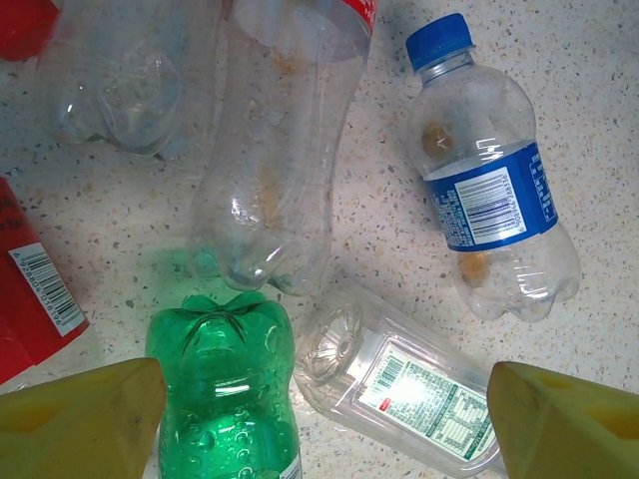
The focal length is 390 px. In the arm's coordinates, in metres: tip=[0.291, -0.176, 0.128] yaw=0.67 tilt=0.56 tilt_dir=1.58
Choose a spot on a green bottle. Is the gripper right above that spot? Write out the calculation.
Green bottle: pixel (225, 356)
Where the gripper would land: (265, 318)
Error right in the picture ≈ -0.016 m
Error up in the picture ≈ -0.013 m
Picture right, in the arm's axes = (cos(yaw), sin(yaw)) = (cos(0.67), sin(0.67)) = (0.784, 0.621)
Picture up, in the arm's axes = (-sin(yaw), cos(yaw)) = (-0.621, 0.784)
Move = error right × picture right + error up × picture up = -0.016 × (0.784, 0.621) + (-0.013) × (-0.621, 0.784) = (-0.004, -0.020) m
Goal = tip + move = (0.291, -0.176) + (-0.004, -0.020) = (0.287, -0.196) m
Distance to move = √((-0.004)² + (-0.020)²) = 0.02040 m
Lined up (within 0.02 m)? 0.02040 ≥ 0.02, so no
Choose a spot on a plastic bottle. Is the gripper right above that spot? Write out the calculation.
Plastic bottle: pixel (473, 150)
Where the gripper would land: (265, 318)
Error right in the picture ≈ 0.100 m
Error up in the picture ≈ 0.073 m
Picture right, in the arm's axes = (cos(yaw), sin(yaw)) = (cos(0.67), sin(0.67)) = (0.784, 0.621)
Picture up, in the arm's axes = (-sin(yaw), cos(yaw)) = (-0.621, 0.784)
Move = error right × picture right + error up × picture up = 0.100 × (0.784, 0.621) + 0.073 × (-0.621, 0.784) = (0.033, 0.119) m
Goal = tip + move = (0.291, -0.176) + (0.033, 0.119) = (0.324, -0.057) m
Distance to move = √(0.033² + 0.119²) = 0.123 m
Lined up (within 0.02 m)? 0.123 ≥ 0.02, so no
